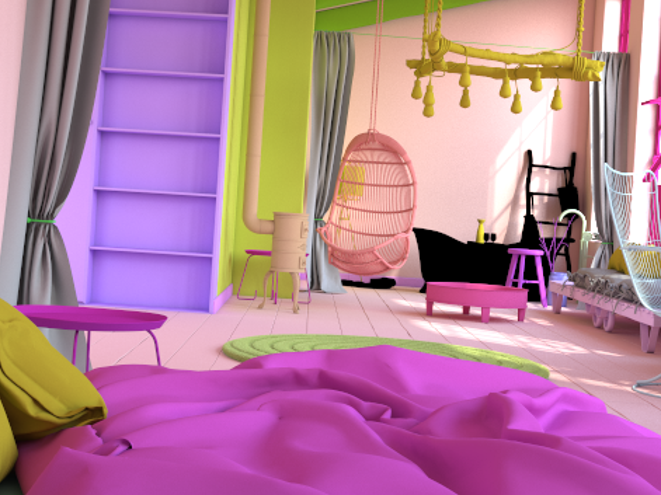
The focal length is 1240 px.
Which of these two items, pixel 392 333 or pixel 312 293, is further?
pixel 312 293

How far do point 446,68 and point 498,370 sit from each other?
760cm

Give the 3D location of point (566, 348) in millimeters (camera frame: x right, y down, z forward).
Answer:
(1667, 713, 9031)

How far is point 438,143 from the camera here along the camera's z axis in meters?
15.1

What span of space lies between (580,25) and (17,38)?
656 cm

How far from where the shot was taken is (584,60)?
10437 mm

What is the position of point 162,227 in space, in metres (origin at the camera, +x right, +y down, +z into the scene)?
(-1.35, -0.16, 9.92)

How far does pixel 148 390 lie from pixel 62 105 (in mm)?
2328

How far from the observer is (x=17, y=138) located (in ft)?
16.4

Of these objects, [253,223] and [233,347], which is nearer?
[233,347]

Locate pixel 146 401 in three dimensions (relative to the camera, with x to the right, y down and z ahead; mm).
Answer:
(-448, 375, 3022)

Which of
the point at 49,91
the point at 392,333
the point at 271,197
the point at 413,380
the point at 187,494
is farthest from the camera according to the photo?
the point at 271,197

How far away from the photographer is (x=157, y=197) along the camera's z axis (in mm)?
9903

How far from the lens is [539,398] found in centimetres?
302

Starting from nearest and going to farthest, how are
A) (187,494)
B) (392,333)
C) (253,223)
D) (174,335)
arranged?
1. (187,494)
2. (174,335)
3. (392,333)
4. (253,223)

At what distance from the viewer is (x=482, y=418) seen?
9.54ft

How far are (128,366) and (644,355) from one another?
6122 mm

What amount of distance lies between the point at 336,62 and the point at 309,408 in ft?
34.8

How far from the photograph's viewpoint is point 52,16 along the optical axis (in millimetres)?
5266

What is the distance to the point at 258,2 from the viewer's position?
10.4 meters

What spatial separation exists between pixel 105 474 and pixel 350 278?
13039 millimetres

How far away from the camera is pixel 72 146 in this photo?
5197 millimetres

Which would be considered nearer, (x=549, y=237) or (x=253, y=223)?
(x=253, y=223)
